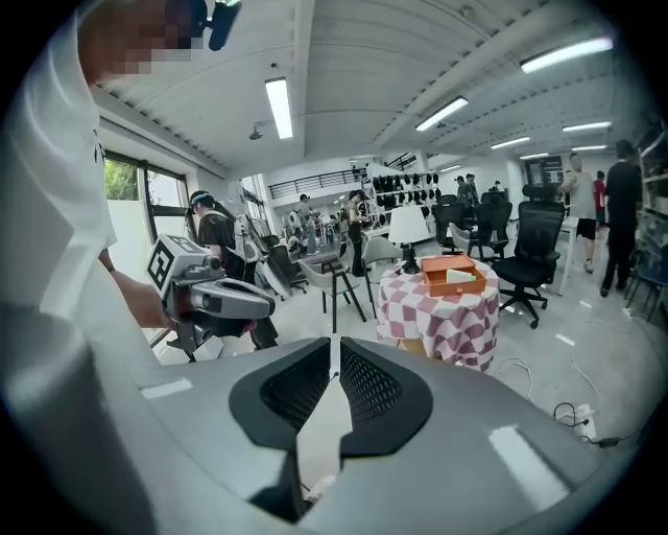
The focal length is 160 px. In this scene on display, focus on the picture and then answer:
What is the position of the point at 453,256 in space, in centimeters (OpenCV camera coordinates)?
(62.9, -2.7, 72.1)

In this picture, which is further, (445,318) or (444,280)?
(444,280)

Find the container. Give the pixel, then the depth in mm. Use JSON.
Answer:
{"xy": [452, 277], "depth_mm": 577}

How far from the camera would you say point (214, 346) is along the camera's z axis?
136.2 cm

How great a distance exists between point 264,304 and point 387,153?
15.636 ft

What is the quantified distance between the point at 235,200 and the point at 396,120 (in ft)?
13.983

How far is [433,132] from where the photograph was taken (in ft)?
9.784

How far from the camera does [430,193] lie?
3.576 meters

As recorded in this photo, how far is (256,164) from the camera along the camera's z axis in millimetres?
3162

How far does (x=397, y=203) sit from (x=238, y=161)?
3787 millimetres

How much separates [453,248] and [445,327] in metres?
2.283

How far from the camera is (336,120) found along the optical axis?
90.75 inches

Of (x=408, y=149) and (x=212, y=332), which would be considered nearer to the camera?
(x=212, y=332)

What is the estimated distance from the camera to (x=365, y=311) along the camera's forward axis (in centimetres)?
174.7

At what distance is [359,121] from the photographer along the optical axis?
2.444m

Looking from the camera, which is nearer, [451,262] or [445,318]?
[445,318]

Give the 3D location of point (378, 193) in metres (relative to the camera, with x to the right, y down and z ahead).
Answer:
(0.980, -1.527, 3.325)

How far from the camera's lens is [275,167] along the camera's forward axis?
10.657 feet
